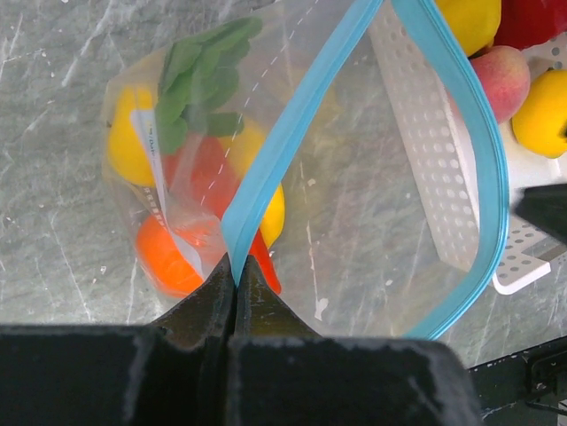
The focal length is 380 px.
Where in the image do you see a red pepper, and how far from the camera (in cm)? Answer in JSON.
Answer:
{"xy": [543, 18], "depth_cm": 35.9}

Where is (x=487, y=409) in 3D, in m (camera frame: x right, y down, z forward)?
(0.254, 0.245, 0.489)

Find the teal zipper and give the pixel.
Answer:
(282, 142)

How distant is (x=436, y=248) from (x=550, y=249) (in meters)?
0.104

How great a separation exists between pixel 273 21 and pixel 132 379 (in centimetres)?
36.5

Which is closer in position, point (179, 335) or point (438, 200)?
point (179, 335)

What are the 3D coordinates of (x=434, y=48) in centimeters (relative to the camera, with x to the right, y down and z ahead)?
(5.6, -6.1, 14.6)

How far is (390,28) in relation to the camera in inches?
13.33

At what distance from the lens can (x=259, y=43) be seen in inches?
13.57

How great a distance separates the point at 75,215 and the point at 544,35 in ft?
1.473

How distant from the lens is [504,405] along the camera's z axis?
497mm

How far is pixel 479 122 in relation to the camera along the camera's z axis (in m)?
0.158

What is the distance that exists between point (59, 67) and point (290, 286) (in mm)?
278

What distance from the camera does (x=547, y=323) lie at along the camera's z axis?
1.671ft

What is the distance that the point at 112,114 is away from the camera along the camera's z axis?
1.011ft

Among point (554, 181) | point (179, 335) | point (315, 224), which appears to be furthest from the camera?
point (554, 181)

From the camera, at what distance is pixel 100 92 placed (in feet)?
0.994

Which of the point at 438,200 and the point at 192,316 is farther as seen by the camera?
the point at 438,200

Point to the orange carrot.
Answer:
(206, 173)

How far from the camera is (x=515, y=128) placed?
16.92 inches
